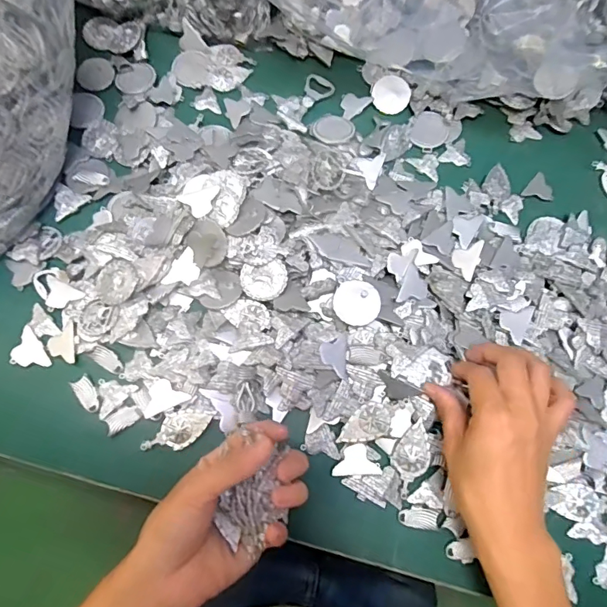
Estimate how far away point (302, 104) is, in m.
0.46
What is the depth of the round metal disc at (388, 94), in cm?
46.0
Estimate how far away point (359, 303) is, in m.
0.37
